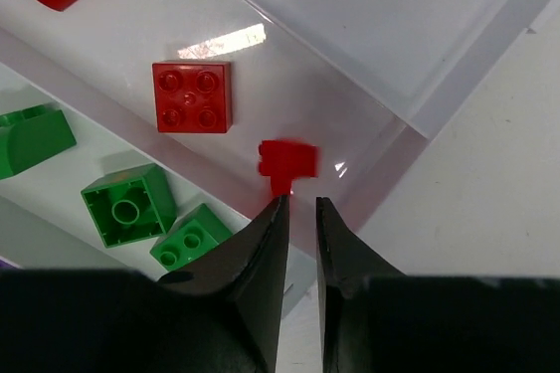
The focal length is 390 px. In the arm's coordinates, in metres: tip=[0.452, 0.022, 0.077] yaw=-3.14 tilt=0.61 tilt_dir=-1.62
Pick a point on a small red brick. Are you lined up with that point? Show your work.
Small red brick: at (288, 159)
Where the gripper would land if it went straight down: (302, 165)
Gap right in the image ≈ -0.006 m
Gap up in the image ≈ 0.003 m
Image right, in the arm's axes = (cos(yaw), sin(yaw)) = (cos(-3.14), sin(-3.14)) = (-1.000, -0.002)
Image up, in the arm's axes = (-sin(yaw), cos(yaw)) = (0.002, -1.000)
Move = gap right * image right + gap up * image up = -0.006 * (-1.000, -0.002) + 0.003 * (0.002, -1.000) = (0.006, -0.003) m
New position = tip + move = (0.452, 0.022) + (0.006, -0.003) = (0.458, 0.019) m
Length of the move = sqrt(0.006^2 + (-0.003)^2) = 0.007 m
Lined up (within 0.02 m)? 0.007 < 0.02, so yes
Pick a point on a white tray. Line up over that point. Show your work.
White tray: at (418, 130)
Where the gripper would land if it went straight down: (302, 165)
Gap right in the image ≈ 0.055 m
Gap up in the image ≈ 0.020 m
Image right, in the arm's axes = (cos(yaw), sin(yaw)) = (cos(-3.14), sin(-3.14)) = (-1.000, -0.002)
Image up, in the arm's axes = (-sin(yaw), cos(yaw)) = (0.002, -1.000)
Move = gap right * image right + gap up * image up = 0.055 * (-1.000, -0.002) + 0.020 * (0.002, -1.000) = (-0.055, -0.020) m
New position = tip + move = (0.452, 0.022) + (-0.055, -0.020) = (0.397, 0.002) m
Length of the move = sqrt((-0.055)^2 + (-0.020)^2) = 0.059 m
Lined up already (within 0.02 m)? 0.059 >= 0.02, so no
